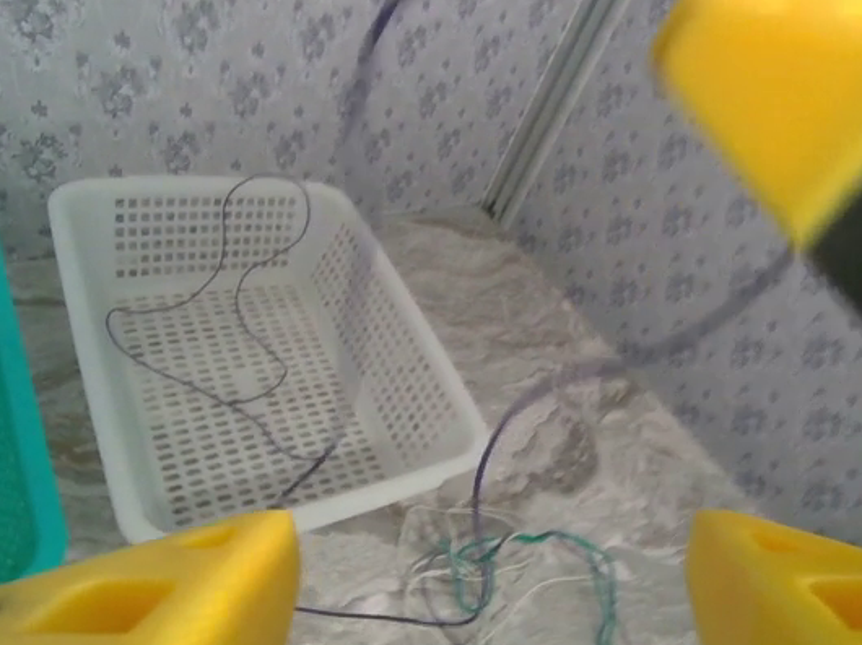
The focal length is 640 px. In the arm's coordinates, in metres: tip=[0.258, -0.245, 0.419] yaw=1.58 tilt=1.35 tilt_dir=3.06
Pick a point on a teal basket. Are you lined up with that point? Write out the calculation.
Teal basket: pixel (10, 528)
Spot straight below the gripper: below the image
Offset right in the image ≈ -0.165 m
Offset up in the image ≈ 0.151 m
Image right, in the arm's axes = (cos(yaw), sin(yaw)) = (cos(1.58), sin(1.58)) = (-0.009, 1.000)
Image up, in the arm's axes = (-sin(yaw), cos(yaw)) = (-1.000, -0.009)
Move = offset right * image right + offset up * image up = -0.165 * (-0.009, 1.000) + 0.151 * (-1.000, -0.009) = (-0.150, -0.166) m
Goal = tip + move = (0.258, -0.245) + (-0.150, -0.166) = (0.108, -0.411) m
Distance to move = sqrt((-0.150)^2 + (-0.166)^2) = 0.224 m
Lined up (within 0.02 m)? 0.224 >= 0.02, so no
